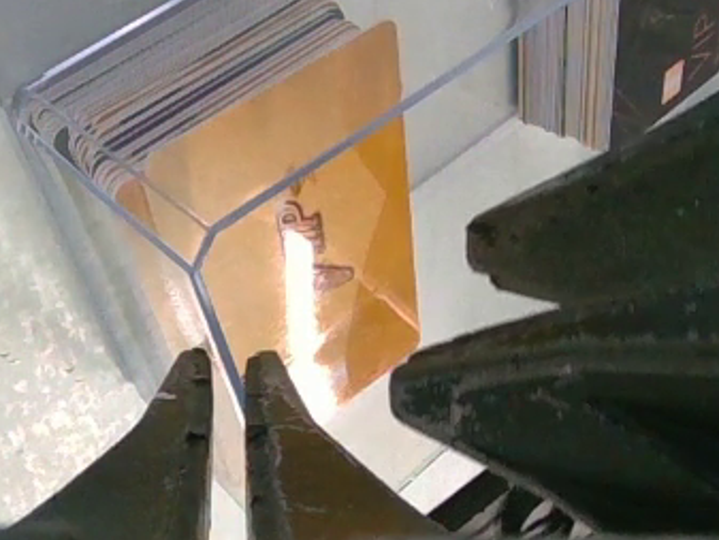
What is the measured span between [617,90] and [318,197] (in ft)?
0.381

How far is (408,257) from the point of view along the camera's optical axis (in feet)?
0.650

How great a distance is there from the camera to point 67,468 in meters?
0.214

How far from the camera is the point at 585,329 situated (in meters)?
0.121

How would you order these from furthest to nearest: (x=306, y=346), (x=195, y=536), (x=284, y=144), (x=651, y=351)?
(x=306, y=346) > (x=284, y=144) > (x=651, y=351) > (x=195, y=536)

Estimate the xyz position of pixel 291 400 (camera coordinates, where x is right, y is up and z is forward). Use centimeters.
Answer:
(-0.9, -1.7, 11.7)

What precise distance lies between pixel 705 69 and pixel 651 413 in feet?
0.604

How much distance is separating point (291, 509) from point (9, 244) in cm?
11.3

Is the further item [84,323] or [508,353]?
[84,323]

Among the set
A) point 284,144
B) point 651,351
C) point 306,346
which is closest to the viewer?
point 651,351

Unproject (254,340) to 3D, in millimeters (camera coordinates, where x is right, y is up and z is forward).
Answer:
(-20, -13, 174)

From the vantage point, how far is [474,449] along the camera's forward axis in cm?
14.6

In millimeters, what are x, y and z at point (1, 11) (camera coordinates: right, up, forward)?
(-62, 44, 151)

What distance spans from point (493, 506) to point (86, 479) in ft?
1.065

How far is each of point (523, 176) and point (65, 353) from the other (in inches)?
6.39

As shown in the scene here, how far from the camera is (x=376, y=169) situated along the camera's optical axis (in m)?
0.176

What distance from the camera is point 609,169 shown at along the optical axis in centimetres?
14.9

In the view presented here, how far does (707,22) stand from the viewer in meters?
0.267

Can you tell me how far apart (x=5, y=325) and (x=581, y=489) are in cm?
11.5

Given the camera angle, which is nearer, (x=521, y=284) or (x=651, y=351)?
(x=651, y=351)

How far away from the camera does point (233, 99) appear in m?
0.148

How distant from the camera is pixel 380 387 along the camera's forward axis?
0.298 m
